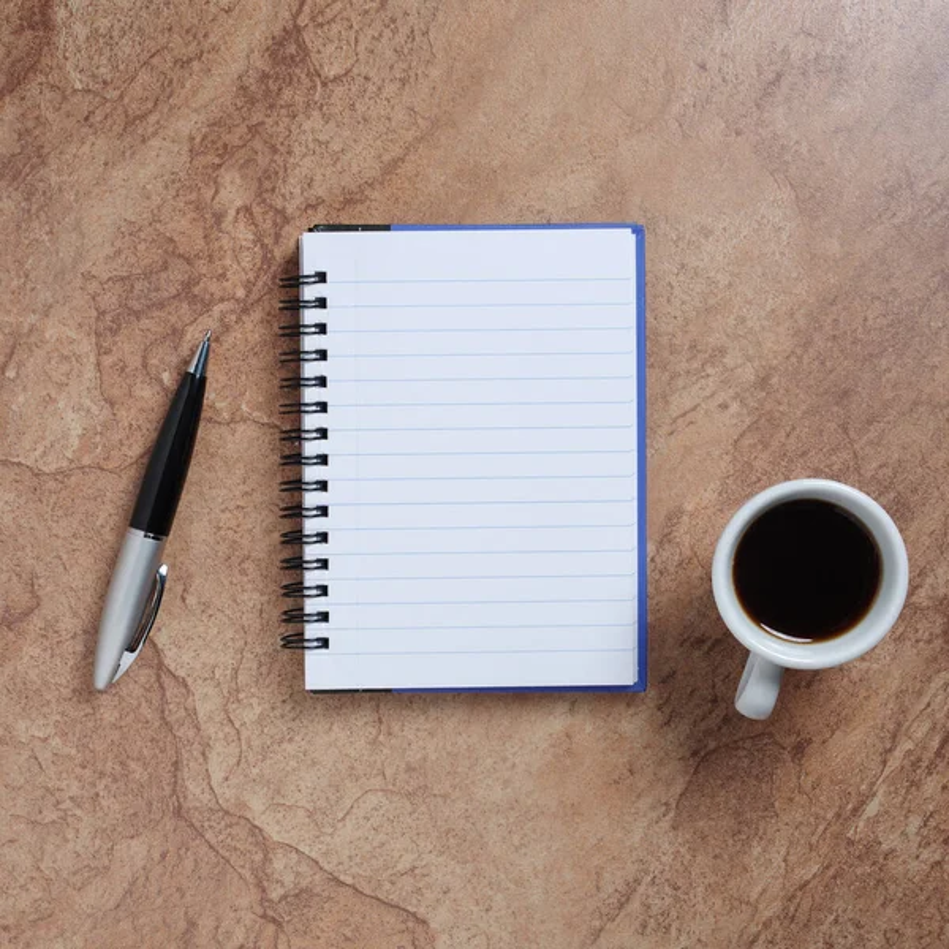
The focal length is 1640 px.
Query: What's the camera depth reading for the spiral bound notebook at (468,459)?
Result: 62.0 centimeters
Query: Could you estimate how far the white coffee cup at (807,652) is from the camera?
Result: 58.1 centimeters
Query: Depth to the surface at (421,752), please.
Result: 62.7 centimeters
